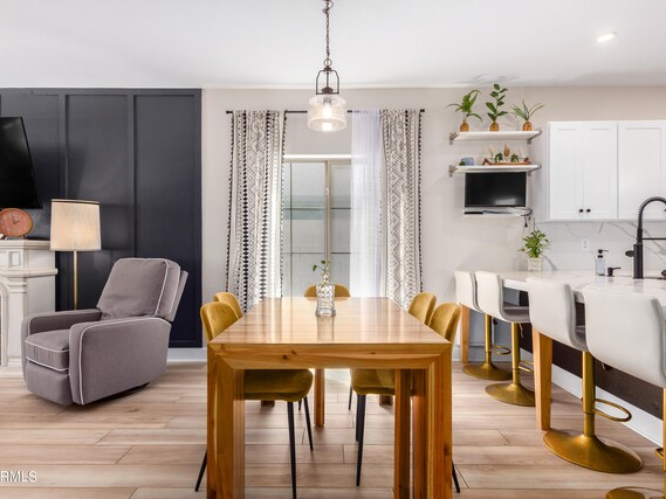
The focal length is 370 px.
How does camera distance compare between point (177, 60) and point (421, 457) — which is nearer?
point (421, 457)

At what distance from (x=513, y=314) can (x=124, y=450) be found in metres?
2.74

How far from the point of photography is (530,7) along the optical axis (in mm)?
2556

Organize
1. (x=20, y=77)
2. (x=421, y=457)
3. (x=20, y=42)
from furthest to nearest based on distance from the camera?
1. (x=20, y=77)
2. (x=20, y=42)
3. (x=421, y=457)

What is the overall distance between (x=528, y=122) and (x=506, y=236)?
44.8 inches

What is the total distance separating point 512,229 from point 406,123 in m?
1.54

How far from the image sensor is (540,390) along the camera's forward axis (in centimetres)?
230

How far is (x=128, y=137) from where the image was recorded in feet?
12.3

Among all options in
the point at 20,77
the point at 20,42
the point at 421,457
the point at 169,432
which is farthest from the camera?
the point at 20,77

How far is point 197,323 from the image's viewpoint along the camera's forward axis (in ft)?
12.4

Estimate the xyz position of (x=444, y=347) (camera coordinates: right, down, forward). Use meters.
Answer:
(0.41, 0.36, 1.35)

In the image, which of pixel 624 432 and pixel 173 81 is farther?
pixel 173 81

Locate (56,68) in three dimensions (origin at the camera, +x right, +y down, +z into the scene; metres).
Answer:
(-2.56, -1.68, 3.38)

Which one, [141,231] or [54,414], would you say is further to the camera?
[141,231]

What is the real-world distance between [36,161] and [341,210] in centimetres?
317

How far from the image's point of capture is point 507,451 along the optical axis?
2.07 m

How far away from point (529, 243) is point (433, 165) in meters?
1.23

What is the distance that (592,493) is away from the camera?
68.0 inches

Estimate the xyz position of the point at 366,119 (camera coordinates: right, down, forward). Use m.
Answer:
(0.34, -1.32, 3.74)

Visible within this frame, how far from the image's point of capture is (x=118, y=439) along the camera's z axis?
2171 millimetres

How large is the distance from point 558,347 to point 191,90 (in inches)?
165

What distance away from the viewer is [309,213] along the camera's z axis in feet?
13.0

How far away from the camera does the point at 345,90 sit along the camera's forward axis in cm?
381
